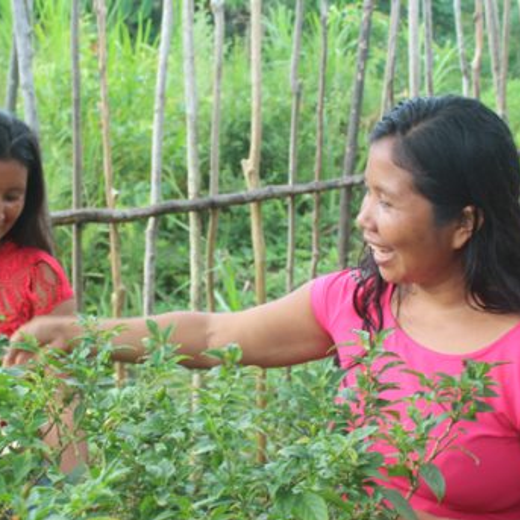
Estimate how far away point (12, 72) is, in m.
2.601
